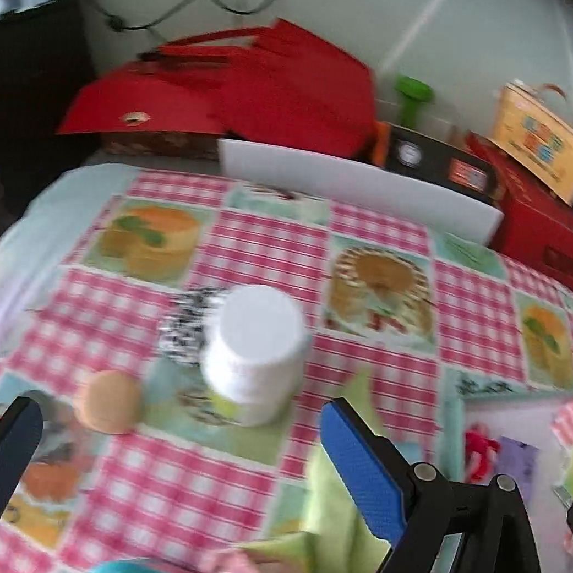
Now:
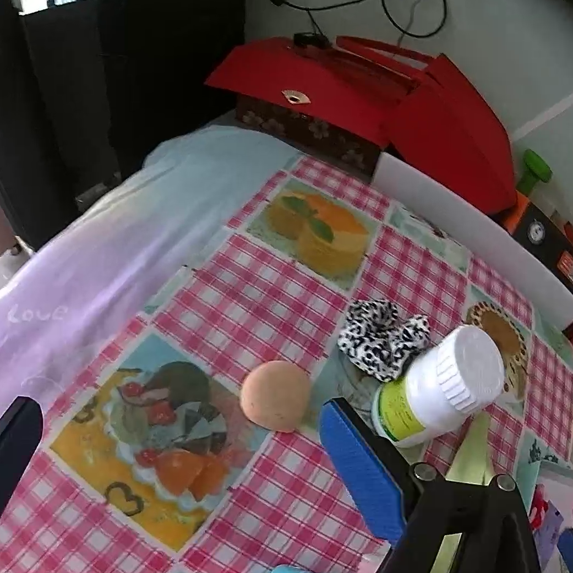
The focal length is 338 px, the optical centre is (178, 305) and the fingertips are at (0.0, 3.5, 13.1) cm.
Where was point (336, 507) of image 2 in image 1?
[186, 496]
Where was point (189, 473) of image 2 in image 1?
[47, 481]
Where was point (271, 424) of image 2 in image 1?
[104, 428]
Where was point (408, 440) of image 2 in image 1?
[243, 418]
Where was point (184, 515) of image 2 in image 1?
[51, 518]
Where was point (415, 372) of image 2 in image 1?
[206, 354]
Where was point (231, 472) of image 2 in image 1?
[81, 476]
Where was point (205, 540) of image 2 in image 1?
[74, 539]
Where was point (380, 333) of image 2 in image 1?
[186, 322]
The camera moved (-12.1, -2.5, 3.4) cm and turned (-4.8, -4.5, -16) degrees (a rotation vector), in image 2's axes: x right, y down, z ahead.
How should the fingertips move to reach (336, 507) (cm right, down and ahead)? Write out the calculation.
In image 1: (186, 496)
Lens distortion: too large to triangulate
Depth ≈ 18.6 cm
Right of the camera ≈ 11.0 cm
Down from the camera ≈ 14.1 cm
Offset = (right, down, depth) - fingertips = (11.0, 14.1, 18.6) - (0.0, 3.5, 13.1) = (11.0, 10.6, 5.5) cm
Would the fingertips close on that exact spot? no
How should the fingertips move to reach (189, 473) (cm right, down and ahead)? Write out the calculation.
In image 1: (47, 481)
Lens distortion: too large to triangulate
Depth ≈ 20.5 cm
Right of the camera ≈ 0.7 cm
Down from the camera ≈ 11.1 cm
Offset = (right, down, depth) - fingertips = (0.7, 11.1, 20.5) - (0.0, 3.5, 13.1) = (0.7, 7.6, 7.4) cm
Would the fingertips close on that exact spot? no
